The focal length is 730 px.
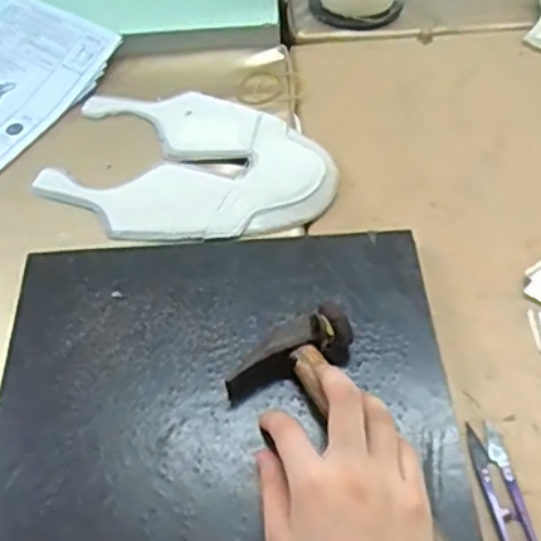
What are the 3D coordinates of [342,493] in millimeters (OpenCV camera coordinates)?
(38, 117, 391)

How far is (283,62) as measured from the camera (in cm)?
70.4

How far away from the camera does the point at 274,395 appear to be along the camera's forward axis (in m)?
0.482

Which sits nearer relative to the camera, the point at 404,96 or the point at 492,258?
the point at 492,258

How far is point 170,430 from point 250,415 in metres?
0.053

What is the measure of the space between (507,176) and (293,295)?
225 millimetres

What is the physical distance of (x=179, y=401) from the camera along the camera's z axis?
47.7cm

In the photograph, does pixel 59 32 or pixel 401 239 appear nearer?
pixel 401 239

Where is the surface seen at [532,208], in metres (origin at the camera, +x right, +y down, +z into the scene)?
(0.210, -0.050, 0.601)

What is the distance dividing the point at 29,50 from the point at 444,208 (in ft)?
1.372

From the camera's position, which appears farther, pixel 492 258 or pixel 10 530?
pixel 492 258

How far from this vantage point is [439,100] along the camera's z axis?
2.184 feet

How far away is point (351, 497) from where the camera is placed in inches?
15.32

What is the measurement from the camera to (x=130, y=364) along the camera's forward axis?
49.2 cm

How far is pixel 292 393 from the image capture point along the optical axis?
19.03 inches

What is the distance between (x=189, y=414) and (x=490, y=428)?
0.195 metres

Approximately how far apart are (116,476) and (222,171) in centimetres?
27.5

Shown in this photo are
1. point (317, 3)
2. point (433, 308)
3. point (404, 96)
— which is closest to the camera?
point (433, 308)

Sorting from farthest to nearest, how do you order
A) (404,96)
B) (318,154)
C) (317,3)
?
(317,3) → (404,96) → (318,154)

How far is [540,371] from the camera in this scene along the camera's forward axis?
51.2cm

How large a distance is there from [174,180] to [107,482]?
0.873 ft

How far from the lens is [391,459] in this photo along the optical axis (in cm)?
40.9

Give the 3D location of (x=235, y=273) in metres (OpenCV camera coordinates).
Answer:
(-0.026, 0.002, 0.540)
